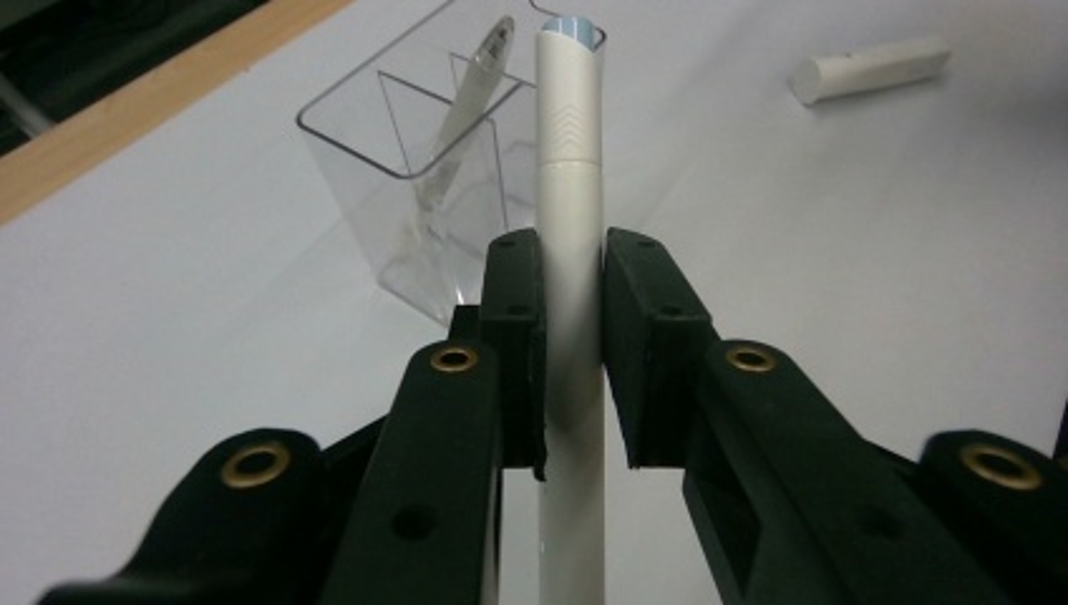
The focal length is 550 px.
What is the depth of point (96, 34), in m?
1.663
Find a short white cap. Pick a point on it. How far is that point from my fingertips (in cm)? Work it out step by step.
Where the fingertips would meet: at (583, 334), depth ≈ 11.2 cm
Short white cap: at (870, 69), depth ≈ 32.3 cm
Ahead = object depth - fingertip depth = 32.3 - 11.2 = 21.1 cm
Right of the fingertips ≈ 19.2 cm
Down from the fingertips ≈ -14.5 cm
Distance = √(ahead² + right² + down²) = √(21.1² + 19.2² + (-14.5)²) = 32.0 cm
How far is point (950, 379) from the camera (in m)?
0.234
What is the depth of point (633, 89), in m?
0.354
